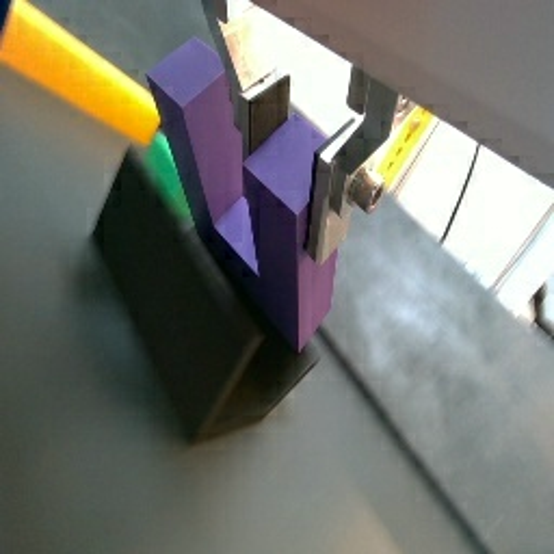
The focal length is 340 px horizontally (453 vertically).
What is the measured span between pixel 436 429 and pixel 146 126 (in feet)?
1.28

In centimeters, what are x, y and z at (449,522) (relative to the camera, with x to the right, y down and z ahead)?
(14.6, 14.9, 27.5)

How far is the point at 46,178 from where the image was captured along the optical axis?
0.21m

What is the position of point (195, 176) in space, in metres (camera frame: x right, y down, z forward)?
(-0.040, -0.041, 0.180)

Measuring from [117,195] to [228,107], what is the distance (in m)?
0.07

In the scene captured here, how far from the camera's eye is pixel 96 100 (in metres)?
0.34

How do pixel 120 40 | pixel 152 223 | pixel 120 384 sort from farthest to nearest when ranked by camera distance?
pixel 120 40, pixel 152 223, pixel 120 384

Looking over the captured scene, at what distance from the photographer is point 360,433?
0.895 ft

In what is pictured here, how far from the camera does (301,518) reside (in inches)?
6.44

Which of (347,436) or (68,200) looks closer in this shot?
(68,200)

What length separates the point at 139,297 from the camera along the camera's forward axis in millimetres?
173

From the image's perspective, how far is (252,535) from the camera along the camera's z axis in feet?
0.45

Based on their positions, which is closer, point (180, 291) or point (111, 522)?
point (111, 522)

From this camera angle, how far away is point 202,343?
0.15m

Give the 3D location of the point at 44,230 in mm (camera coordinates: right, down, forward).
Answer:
(-119, -19, 176)

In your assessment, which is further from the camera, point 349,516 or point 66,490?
point 349,516

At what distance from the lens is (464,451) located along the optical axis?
0.31 metres

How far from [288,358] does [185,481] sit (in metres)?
0.09

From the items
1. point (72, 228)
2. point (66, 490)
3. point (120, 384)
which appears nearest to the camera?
point (66, 490)

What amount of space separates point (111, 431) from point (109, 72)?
1.027 feet

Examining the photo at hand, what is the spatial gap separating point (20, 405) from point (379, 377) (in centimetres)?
30.6

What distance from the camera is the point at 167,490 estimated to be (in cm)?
12.6

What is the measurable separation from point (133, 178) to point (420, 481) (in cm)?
28.9
